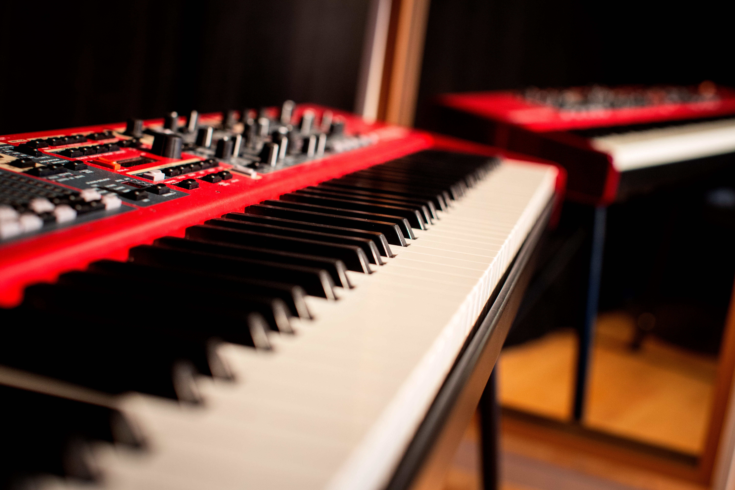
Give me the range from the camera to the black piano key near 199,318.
33.7 cm
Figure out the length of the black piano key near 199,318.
8.5 cm
